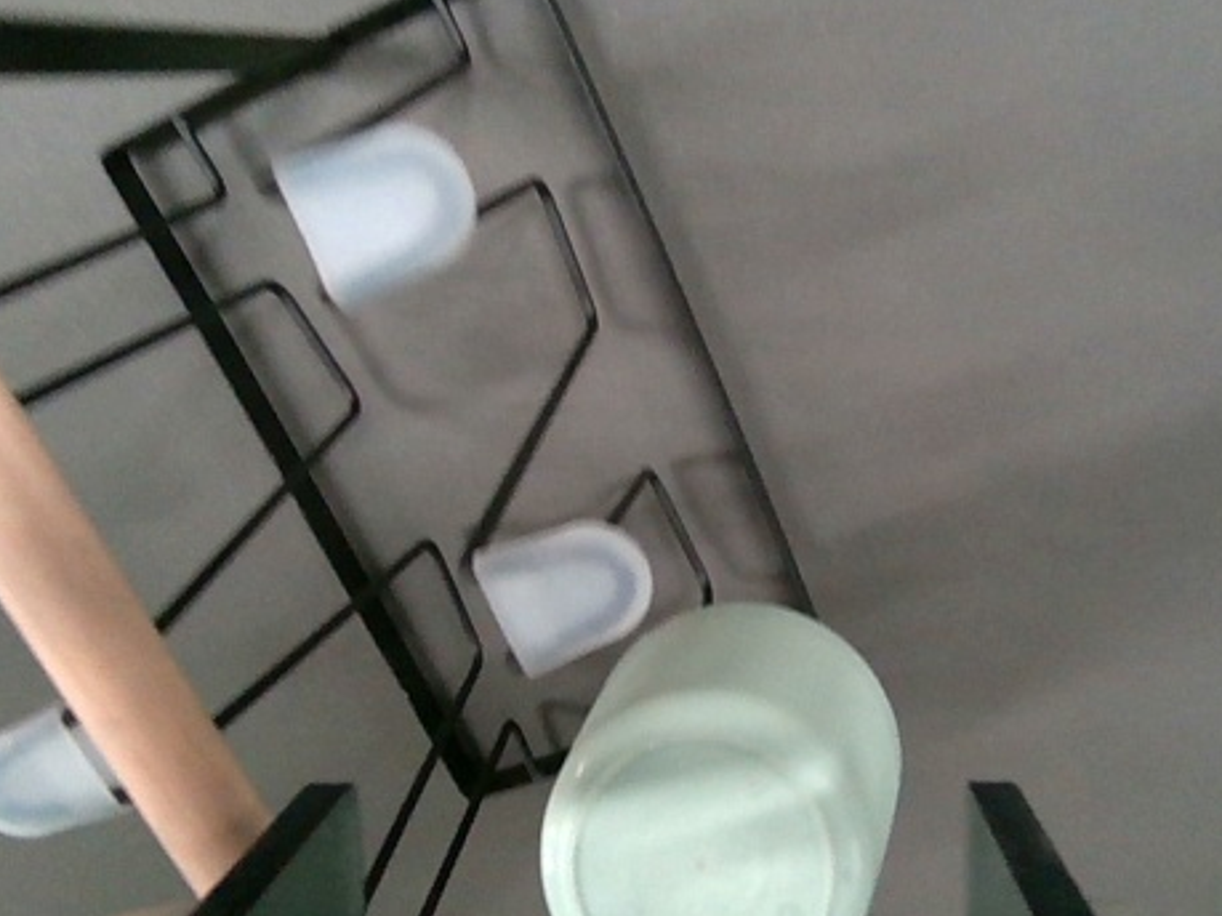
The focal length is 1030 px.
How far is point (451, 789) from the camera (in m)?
0.357
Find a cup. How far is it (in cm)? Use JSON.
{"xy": [717, 824], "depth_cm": 17.1}
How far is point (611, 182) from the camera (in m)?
0.287
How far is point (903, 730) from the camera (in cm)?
34.4
